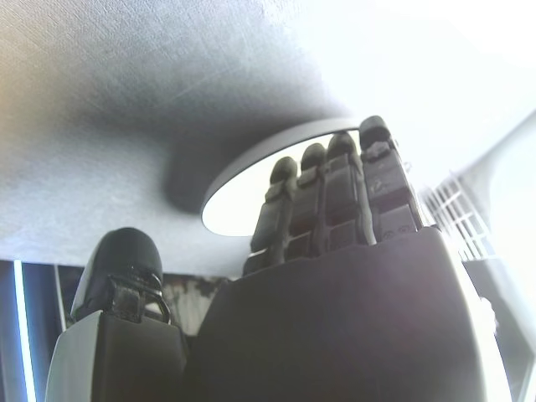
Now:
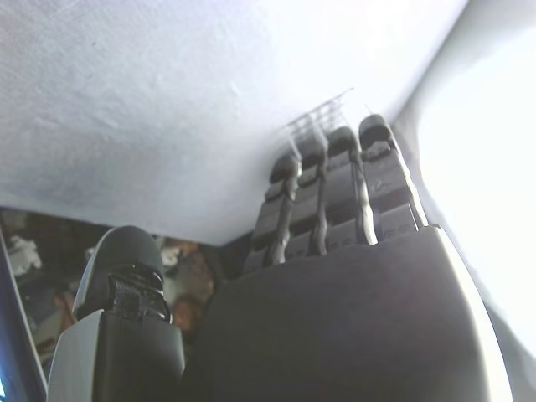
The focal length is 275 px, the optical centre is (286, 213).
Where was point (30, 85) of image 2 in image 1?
[110, 171]
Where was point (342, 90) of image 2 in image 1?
[424, 151]
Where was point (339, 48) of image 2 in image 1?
[437, 115]
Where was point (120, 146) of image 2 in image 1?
[189, 213]
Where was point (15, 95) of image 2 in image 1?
[92, 180]
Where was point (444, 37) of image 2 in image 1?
out of view
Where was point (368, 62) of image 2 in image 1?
[462, 125]
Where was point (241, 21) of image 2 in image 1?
[345, 101]
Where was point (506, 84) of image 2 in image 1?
out of view
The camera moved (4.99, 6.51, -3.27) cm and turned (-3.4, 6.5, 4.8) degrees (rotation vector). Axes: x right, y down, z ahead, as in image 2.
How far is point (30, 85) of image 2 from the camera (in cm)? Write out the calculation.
In image 1: (110, 171)
Lens distortion: too large to triangulate
Depth by eye ≈ 19.2 cm
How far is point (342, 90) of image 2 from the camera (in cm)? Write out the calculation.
In image 1: (424, 151)
Lens distortion: small
Corrected for the turn = (424, 151) rotated by (3.4, -6.5, -4.8) degrees = (383, 127)
Disparity in x = 383 − 342 = 41 px
Pixels from centre = 383 − 286 = 97 px
Depth = (focal length × move right − pixels from centre × move ahead) / disparity = (275 × 4.99 − 97 × (-3.27)) / 41 = (1372.25 − (-317.19)) / 41 = 1689.44 / 41 = 41.2 cm
